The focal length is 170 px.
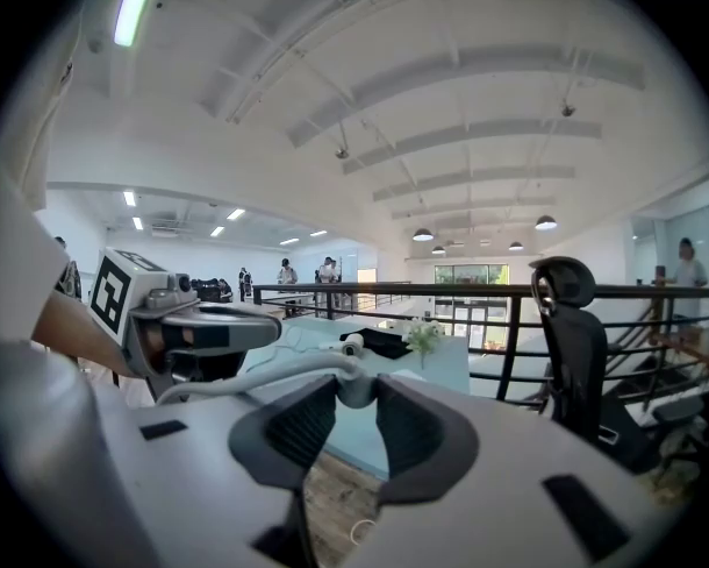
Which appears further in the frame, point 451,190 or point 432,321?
point 451,190

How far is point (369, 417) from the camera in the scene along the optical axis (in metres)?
0.324

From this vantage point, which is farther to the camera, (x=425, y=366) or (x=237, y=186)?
(x=237, y=186)

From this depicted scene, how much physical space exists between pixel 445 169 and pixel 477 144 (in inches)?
41.94

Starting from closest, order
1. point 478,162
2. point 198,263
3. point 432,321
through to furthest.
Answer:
1. point 432,321
2. point 478,162
3. point 198,263

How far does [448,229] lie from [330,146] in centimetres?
474.0

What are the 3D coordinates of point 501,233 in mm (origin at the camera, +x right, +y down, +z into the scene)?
(5152, -1786, 4944)

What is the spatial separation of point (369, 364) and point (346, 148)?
2.892 m

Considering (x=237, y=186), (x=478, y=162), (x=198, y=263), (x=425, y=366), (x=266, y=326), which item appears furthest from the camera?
(x=198, y=263)

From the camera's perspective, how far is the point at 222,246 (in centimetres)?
475.0

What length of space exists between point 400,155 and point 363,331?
3.715 meters

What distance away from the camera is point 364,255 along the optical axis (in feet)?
18.534

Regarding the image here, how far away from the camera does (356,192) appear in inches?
173.93

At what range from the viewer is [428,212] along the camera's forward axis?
5.180m

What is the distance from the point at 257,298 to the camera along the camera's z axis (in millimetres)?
2348

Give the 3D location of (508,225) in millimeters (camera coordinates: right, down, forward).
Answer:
(5323, -2046, 4723)

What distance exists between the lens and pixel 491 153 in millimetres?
2673

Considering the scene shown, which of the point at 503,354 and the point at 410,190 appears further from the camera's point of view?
the point at 410,190

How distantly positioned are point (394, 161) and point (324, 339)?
13.588ft

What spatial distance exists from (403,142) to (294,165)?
2.227m

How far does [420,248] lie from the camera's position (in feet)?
20.619

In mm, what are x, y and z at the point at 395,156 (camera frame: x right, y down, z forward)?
(846, -2652, 3131)

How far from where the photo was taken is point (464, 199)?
4.553 m
